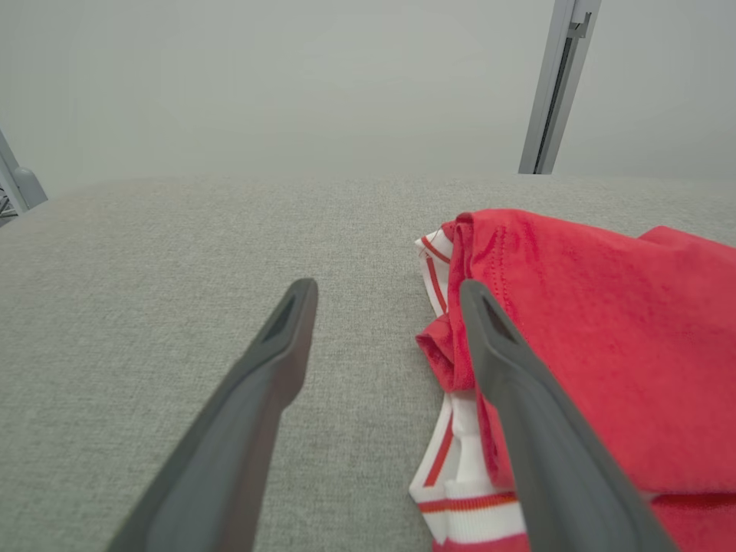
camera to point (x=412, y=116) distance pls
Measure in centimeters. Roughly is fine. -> 65 cm
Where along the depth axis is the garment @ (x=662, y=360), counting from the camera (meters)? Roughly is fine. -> 0.14 m
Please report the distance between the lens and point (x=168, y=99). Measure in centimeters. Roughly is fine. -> 68 cm
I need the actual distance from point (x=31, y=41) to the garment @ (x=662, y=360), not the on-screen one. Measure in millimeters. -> 949 mm
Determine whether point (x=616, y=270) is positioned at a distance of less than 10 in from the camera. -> yes
